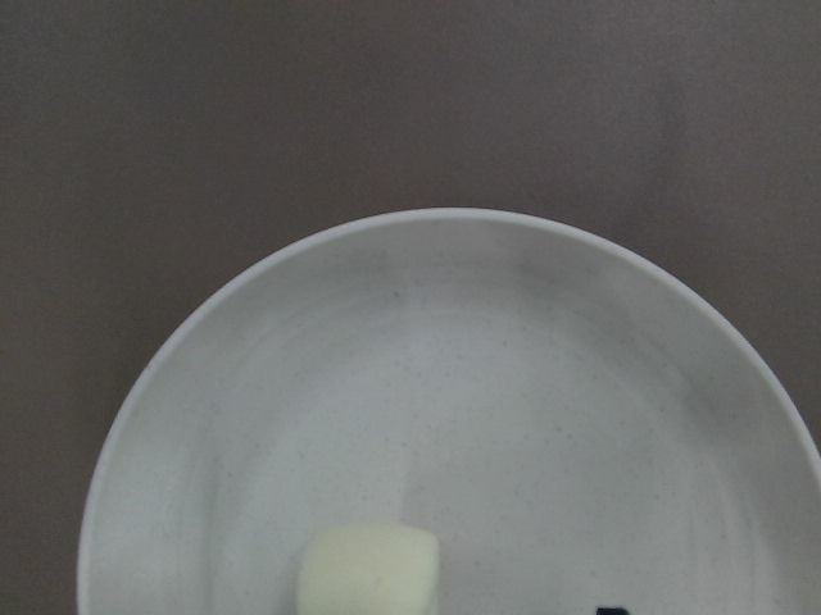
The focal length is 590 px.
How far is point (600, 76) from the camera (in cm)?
18.2
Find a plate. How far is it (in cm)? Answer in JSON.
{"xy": [485, 378], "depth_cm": 17.7}
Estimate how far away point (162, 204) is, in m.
0.192
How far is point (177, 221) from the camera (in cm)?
19.1
